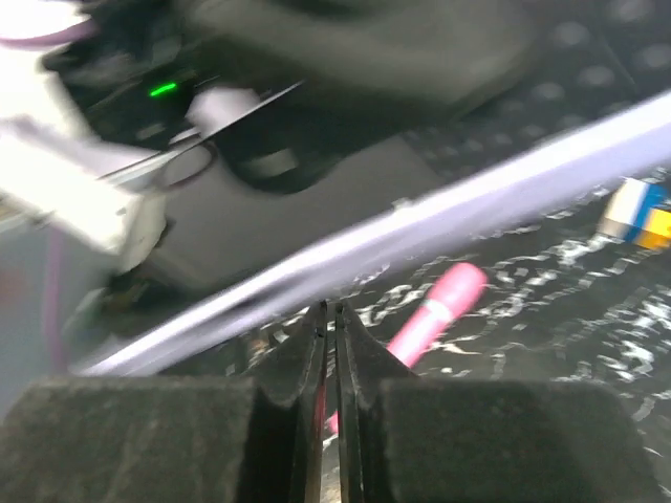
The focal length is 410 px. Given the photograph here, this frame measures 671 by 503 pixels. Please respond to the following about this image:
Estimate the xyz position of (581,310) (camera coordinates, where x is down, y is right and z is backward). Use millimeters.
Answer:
(61, 274, -454)

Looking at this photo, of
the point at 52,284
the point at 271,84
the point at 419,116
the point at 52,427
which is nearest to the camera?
the point at 52,427

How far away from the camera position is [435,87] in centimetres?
7.9

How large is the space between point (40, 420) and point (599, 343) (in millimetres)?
511

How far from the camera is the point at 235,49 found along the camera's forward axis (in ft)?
0.35

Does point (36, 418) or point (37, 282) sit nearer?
point (36, 418)

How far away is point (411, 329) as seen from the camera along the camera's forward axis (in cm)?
45.4

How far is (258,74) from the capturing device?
0.11m

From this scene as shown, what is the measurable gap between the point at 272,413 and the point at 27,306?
778 mm

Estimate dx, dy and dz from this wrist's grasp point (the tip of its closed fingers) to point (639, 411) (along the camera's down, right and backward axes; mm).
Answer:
(133, 298, -248)

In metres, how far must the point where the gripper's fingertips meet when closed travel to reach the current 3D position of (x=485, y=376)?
0.35

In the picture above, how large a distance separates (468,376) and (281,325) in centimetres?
23.4

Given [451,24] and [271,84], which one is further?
[271,84]

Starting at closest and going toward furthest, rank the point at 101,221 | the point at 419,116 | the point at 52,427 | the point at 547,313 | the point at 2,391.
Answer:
the point at 52,427 < the point at 419,116 < the point at 101,221 < the point at 547,313 < the point at 2,391

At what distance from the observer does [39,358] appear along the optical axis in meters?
0.59

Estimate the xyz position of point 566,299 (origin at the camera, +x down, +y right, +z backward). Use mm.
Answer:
(49, 262, -464)

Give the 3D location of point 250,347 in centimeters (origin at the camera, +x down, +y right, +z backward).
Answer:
(11.8, -11.0, -52.7)

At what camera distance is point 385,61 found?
86mm

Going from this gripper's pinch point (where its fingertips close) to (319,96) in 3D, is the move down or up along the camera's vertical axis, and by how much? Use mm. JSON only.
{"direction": "up", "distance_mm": 58}

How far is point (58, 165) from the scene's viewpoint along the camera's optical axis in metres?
0.39

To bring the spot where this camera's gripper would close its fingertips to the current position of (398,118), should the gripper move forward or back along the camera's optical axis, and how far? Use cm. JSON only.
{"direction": "back", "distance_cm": 6.2}

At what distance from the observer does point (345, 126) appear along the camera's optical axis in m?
0.10

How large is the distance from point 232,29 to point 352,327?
0.09 m

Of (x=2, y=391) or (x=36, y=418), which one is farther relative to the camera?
(x=2, y=391)

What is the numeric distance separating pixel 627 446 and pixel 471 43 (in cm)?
7.5

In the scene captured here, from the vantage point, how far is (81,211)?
0.41 metres

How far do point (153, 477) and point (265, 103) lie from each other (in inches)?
4.21
